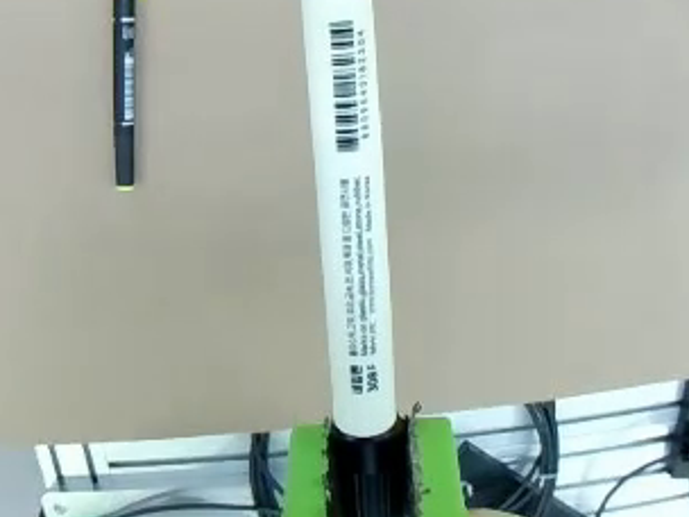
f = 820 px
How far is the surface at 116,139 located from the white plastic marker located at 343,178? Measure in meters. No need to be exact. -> 0.30 m
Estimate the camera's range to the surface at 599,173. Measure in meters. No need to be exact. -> 0.40 m
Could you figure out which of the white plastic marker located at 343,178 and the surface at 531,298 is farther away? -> the surface at 531,298
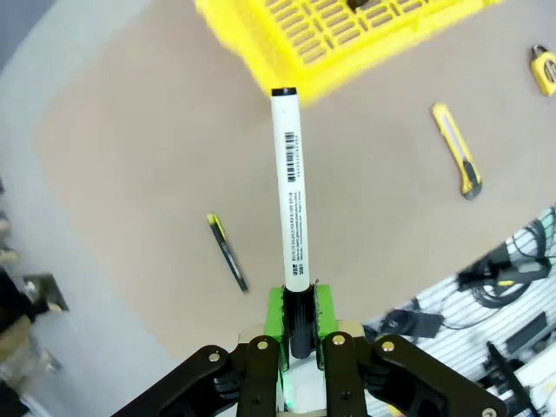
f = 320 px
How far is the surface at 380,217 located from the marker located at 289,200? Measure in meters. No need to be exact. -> 0.34 m
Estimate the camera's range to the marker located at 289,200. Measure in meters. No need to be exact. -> 0.12 m
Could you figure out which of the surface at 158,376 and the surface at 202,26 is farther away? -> the surface at 158,376
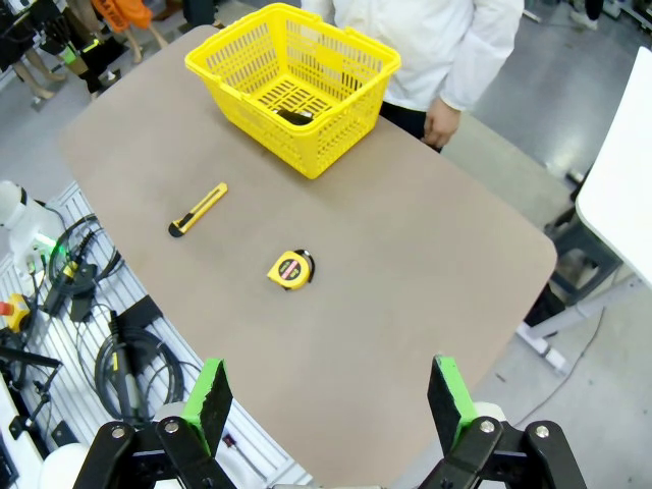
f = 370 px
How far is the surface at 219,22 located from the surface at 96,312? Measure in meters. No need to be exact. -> 2.53 m
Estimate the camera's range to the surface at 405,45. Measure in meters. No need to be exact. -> 0.65 m
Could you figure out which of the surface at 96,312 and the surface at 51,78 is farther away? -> the surface at 51,78
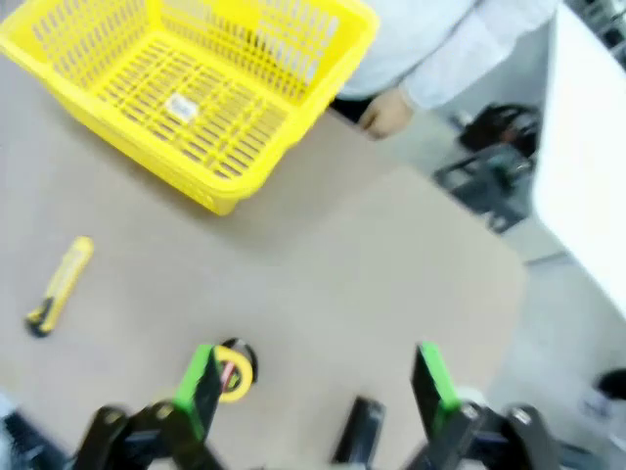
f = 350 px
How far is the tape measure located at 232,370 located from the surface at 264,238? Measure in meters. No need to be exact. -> 0.16 m
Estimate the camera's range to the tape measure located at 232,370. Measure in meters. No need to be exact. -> 0.37 m
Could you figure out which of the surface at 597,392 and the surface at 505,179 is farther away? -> the surface at 597,392
